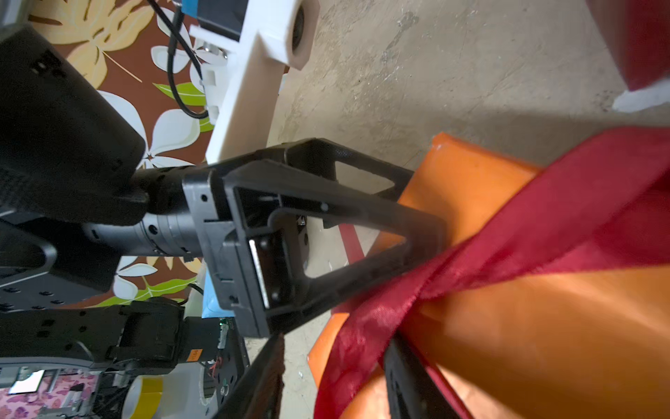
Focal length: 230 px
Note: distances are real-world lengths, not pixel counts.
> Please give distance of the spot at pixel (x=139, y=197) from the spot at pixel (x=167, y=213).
0.6 inches
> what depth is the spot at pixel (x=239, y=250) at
3.4 inches
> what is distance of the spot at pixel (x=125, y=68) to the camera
17.8 inches
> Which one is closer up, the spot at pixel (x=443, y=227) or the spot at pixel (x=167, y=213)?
The spot at pixel (x=443, y=227)
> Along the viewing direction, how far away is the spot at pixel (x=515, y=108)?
6.2 inches
